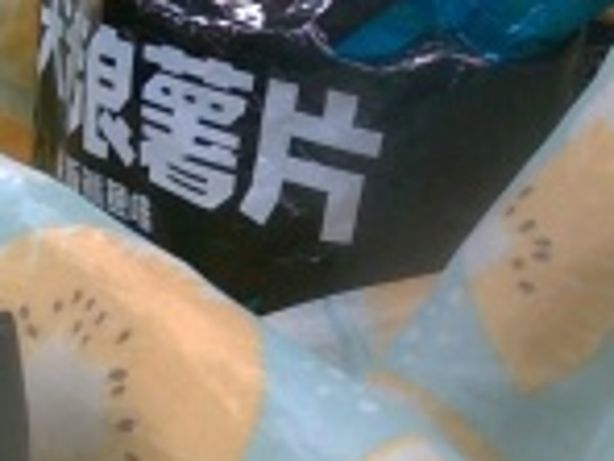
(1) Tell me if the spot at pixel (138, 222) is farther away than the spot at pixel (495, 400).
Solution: Yes.
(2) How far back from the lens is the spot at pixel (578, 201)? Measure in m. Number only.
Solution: 0.095
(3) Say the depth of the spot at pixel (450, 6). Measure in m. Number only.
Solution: 0.137
